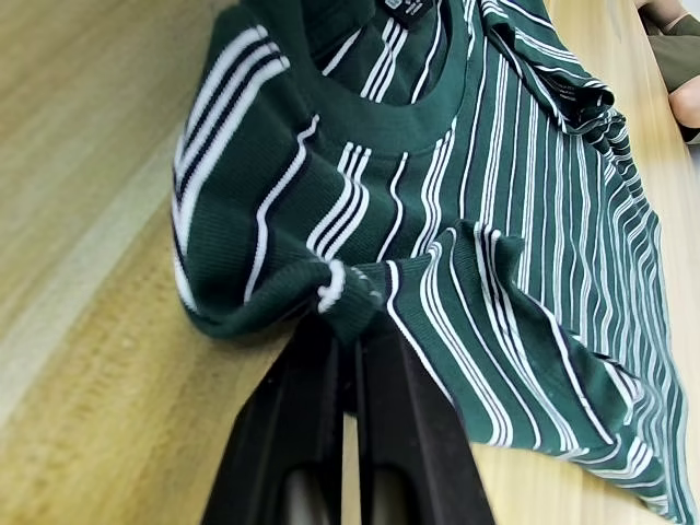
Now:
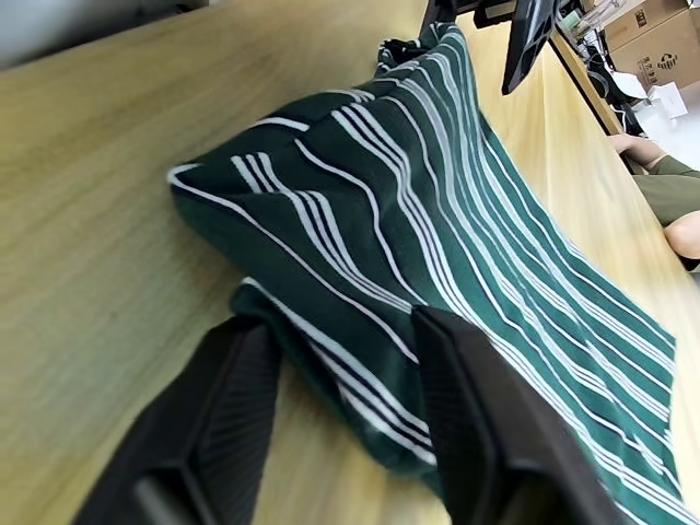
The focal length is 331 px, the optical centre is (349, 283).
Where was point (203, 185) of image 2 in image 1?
moved
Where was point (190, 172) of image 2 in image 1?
moved
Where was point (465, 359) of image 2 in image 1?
on the gripper
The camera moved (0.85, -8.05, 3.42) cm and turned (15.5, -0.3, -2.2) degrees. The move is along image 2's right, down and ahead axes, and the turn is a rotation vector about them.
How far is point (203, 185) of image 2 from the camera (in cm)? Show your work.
Match in image 1: it moved, so can't triangulate
Depth by eye ~ 9.4 cm
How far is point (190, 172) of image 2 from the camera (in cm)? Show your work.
Match in image 1: it moved, so can't triangulate
Depth by eye ~ 9.4 cm
